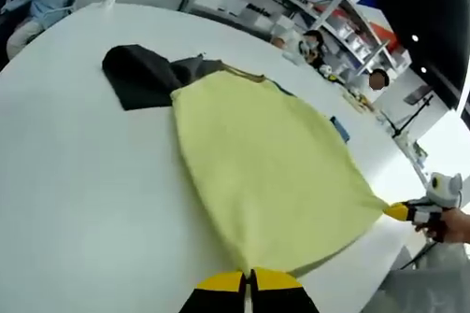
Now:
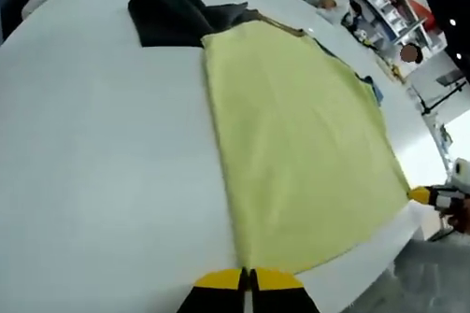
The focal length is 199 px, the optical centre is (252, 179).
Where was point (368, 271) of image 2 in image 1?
[347, 304]
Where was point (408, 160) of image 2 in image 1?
[380, 188]
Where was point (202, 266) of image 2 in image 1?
out of view
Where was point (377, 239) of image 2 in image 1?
[353, 273]
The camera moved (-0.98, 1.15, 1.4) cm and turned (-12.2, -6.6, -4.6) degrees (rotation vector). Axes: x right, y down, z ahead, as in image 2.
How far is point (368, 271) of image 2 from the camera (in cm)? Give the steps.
In image 1: (347, 304)
Lens distortion: too large to triangulate
Estimated depth ≈ 18.5 cm
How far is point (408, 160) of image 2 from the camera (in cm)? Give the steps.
In image 1: (380, 188)
Lens distortion: too large to triangulate
Estimated depth ≈ 40.2 cm
